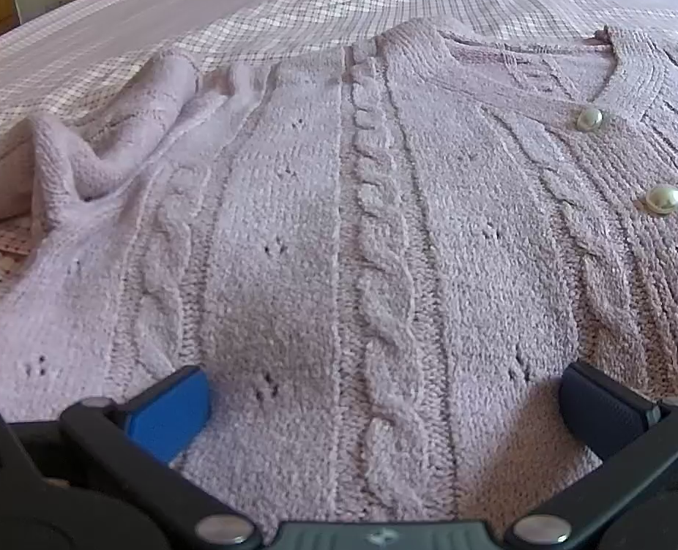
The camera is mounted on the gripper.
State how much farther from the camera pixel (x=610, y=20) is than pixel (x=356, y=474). 28.2 centimeters.
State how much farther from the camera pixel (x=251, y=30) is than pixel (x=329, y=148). 18.7 centimeters.
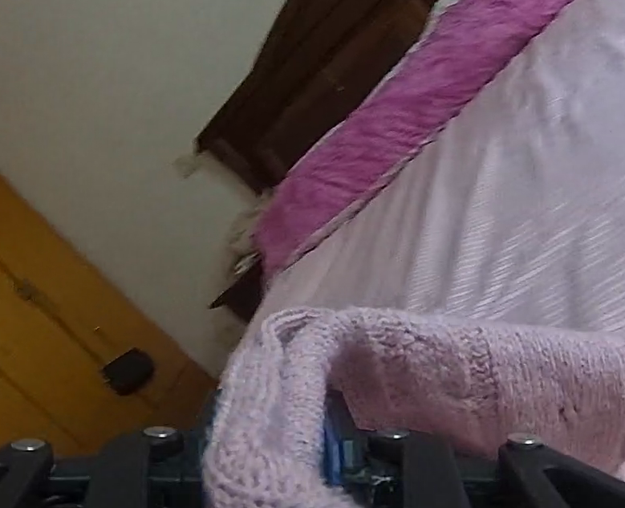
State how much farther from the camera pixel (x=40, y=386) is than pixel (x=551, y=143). 146.1 centimeters.
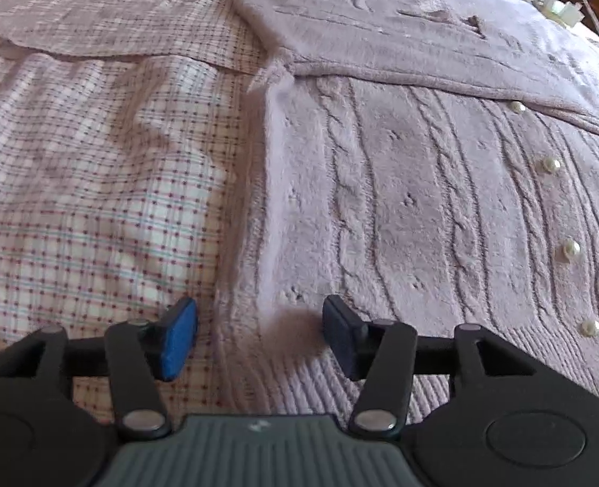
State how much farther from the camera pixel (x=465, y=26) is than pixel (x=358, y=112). 17.2 centimeters.
